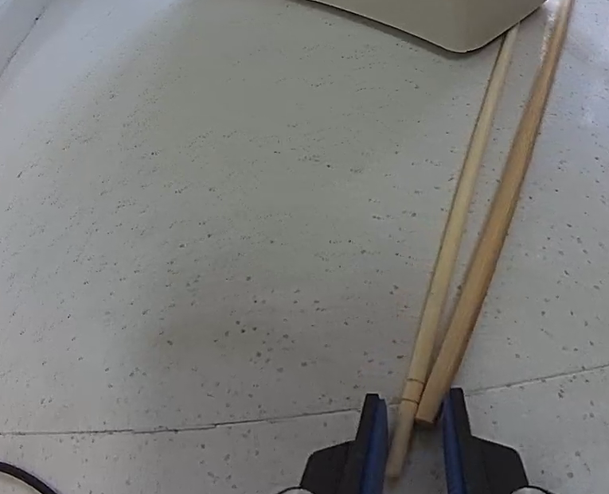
Determine whether the spot at [268, 96] or the spot at [290, 328] is closer to the camera.
[A] the spot at [290, 328] [B] the spot at [268, 96]
=> [A] the spot at [290, 328]
Determine whether the spot at [387, 406] or the spot at [172, 94] is closer to the camera.
[A] the spot at [387, 406] [B] the spot at [172, 94]
=> [A] the spot at [387, 406]
Determine whether the spot at [231, 412] or the spot at [300, 95] is closer to the camera.
[A] the spot at [231, 412] [B] the spot at [300, 95]
=> [A] the spot at [231, 412]
Depth to the spot at [212, 110], please.
[A] 30.4 centimetres [B] 21.1 centimetres [C] 44.0 centimetres
=> [B] 21.1 centimetres
Kindly provide the distance between the spot at [290, 328] and the spot at [172, 94].
[A] 8.0 centimetres [B] 14.2 centimetres [C] 2.5 centimetres [D] 4.5 centimetres
=> [B] 14.2 centimetres
Using depth, how far is the spot at [300, 95] from the spot at [387, 406]?
[A] 13.2 centimetres [B] 7.7 centimetres
=> [A] 13.2 centimetres
